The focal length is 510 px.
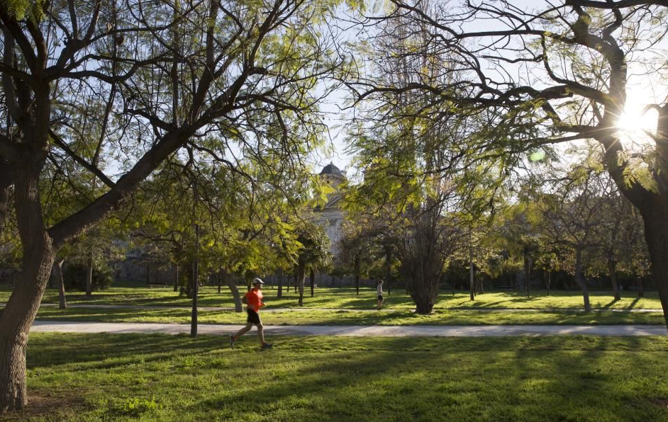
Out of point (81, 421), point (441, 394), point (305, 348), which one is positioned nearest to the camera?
point (81, 421)

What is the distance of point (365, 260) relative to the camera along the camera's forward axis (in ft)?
111

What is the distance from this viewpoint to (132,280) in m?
75.6

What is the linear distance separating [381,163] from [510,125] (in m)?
1.92

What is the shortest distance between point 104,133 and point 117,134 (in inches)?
42.5

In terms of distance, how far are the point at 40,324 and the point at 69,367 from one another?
9.22 metres

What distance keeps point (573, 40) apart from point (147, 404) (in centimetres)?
649

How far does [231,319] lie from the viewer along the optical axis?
61.2ft

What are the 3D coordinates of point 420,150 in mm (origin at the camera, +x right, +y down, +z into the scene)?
(1052, -740, 6301)

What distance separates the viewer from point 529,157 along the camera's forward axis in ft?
17.1

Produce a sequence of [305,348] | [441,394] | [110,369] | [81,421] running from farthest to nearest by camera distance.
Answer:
1. [305,348]
2. [110,369]
3. [441,394]
4. [81,421]

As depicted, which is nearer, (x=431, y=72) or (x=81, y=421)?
(x=81, y=421)

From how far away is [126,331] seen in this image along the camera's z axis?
1439 cm

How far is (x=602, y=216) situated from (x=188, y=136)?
17.5 m

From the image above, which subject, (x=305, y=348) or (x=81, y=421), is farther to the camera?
(x=305, y=348)

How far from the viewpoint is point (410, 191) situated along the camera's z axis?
6.97 m

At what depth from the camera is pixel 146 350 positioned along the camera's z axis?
10.8m

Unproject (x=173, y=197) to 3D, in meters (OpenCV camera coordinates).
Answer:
(-2.87, -0.23, 9.18)

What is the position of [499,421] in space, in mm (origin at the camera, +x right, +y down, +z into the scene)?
(1807, 2302, 5625)

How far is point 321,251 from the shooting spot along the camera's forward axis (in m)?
31.6

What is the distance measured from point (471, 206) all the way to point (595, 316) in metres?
16.4

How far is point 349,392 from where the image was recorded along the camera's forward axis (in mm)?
6798

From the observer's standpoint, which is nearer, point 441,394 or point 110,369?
point 441,394
